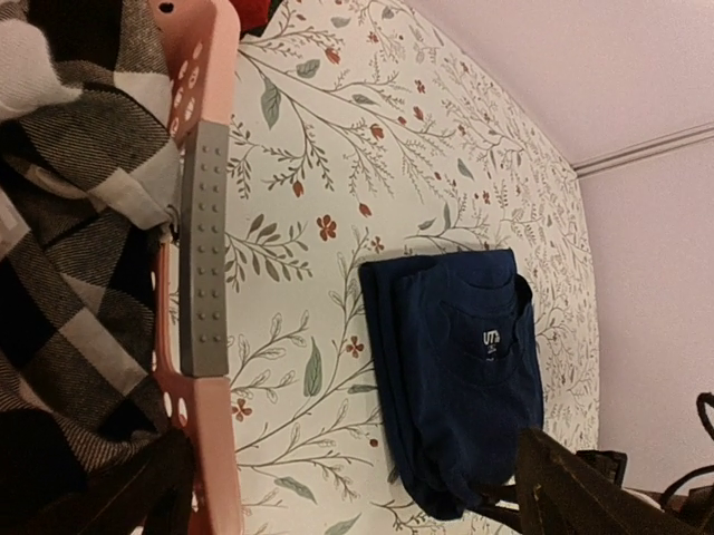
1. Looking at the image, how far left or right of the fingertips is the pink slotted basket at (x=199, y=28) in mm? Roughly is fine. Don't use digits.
left by sixty-three millimetres
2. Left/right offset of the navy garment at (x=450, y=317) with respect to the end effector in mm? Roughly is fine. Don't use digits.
right by seventy-four millimetres
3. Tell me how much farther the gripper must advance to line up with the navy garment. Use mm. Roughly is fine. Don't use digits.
one hundred eighty millimetres
